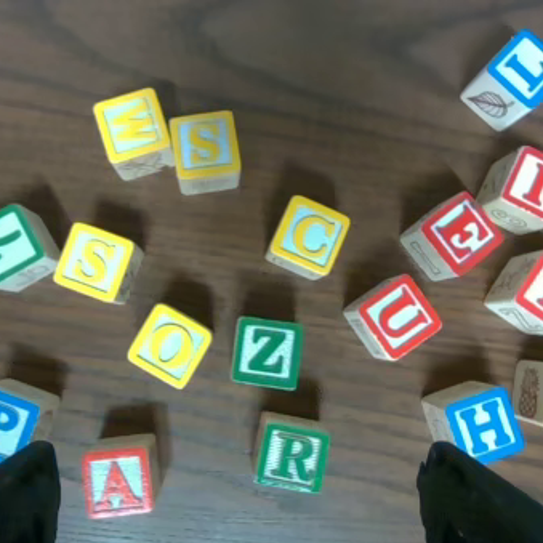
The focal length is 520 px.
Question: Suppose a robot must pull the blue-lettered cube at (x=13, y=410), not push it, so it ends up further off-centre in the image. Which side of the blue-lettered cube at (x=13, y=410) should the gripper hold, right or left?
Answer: left

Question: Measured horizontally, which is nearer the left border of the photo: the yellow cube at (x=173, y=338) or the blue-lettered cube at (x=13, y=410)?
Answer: the blue-lettered cube

